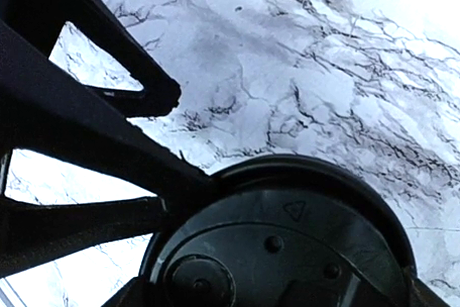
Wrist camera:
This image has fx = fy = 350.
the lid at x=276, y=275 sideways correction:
1 mm to the right
